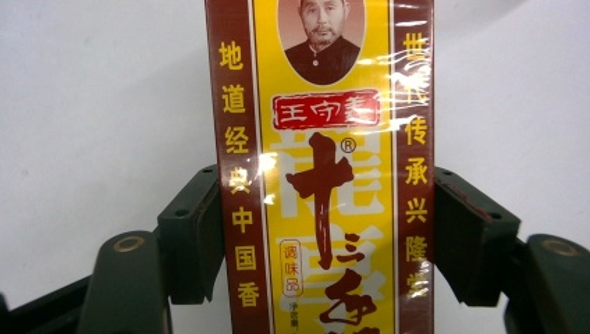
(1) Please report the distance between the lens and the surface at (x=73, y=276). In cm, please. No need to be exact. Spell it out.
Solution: thirteen centimetres
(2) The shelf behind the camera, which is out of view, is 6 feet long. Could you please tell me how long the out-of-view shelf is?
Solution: 6 feet
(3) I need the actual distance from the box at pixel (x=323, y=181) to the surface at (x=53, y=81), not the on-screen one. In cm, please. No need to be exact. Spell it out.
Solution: sixteen centimetres
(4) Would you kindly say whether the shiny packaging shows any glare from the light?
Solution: Yes, some bright glare spots.
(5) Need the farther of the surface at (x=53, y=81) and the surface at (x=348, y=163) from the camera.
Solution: the surface at (x=53, y=81)
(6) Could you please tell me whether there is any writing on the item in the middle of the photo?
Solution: Yes, there is writing on it.
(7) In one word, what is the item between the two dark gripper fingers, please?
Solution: Box
